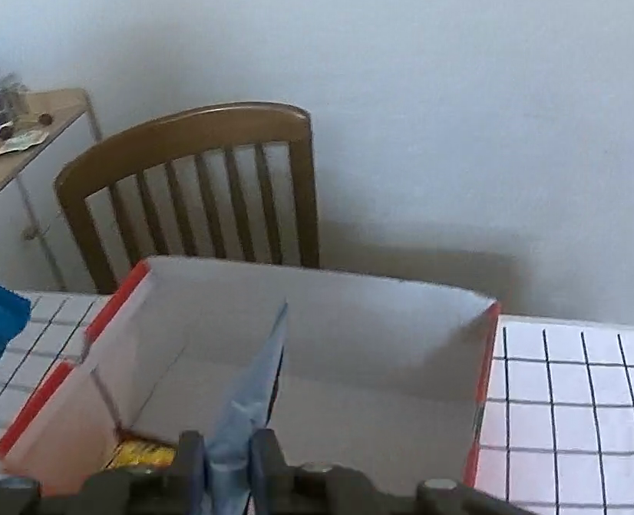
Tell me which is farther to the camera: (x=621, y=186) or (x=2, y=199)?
(x=621, y=186)

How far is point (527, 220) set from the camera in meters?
1.178

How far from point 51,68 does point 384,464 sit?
1079 millimetres

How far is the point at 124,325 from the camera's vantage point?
419 mm

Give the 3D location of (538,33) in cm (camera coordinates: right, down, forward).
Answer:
(41.7, -41.3, 94.1)

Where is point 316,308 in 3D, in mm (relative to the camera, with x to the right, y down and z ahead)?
(0, 38, 428)

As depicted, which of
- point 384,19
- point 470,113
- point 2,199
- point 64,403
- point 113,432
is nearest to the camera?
point 64,403

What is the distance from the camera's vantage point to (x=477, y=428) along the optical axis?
0.991 ft

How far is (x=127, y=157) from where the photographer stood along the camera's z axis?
91.3 cm

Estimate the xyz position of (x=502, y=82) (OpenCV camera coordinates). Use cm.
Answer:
(35.7, -33.2, 101.0)

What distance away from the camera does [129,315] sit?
424mm

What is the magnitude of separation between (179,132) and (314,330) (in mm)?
607

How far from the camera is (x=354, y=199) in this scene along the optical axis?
47.51 inches

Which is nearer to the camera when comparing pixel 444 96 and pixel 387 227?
pixel 444 96

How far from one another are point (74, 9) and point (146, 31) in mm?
163

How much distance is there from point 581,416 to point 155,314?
363mm

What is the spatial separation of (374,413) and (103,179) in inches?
26.07

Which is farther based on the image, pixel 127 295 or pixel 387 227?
pixel 387 227

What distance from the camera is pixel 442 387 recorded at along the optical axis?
0.431 m

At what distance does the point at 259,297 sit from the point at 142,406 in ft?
0.461

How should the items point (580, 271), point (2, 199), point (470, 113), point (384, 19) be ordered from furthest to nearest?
point (580, 271) > point (470, 113) > point (384, 19) > point (2, 199)

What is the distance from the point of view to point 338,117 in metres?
1.103

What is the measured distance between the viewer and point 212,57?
3.456ft
